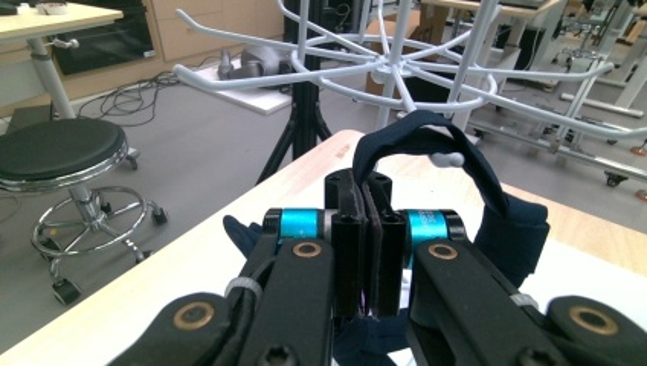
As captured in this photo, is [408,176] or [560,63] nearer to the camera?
[408,176]

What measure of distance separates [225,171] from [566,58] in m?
3.56

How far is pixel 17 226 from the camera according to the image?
117.7 cm

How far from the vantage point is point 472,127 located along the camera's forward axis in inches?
76.47

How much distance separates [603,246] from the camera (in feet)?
1.24

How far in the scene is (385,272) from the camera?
0.08 metres

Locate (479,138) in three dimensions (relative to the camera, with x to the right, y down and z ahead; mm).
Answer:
(911, -263, 1926)

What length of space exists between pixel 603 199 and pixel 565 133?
0.36 metres

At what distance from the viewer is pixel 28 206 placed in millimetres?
1261

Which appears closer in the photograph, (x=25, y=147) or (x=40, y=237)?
(x=25, y=147)

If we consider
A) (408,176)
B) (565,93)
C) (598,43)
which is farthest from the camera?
(565,93)

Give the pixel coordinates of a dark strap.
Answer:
(449, 148)

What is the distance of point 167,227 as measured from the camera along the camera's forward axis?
121.7 centimetres

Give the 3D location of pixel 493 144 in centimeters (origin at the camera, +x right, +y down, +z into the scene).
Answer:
(96.1, -22.1, 186.6)

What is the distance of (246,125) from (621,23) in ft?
6.12

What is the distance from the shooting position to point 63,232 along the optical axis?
1112 mm

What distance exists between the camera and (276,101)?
2.11 m

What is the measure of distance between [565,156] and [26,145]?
2.14 metres
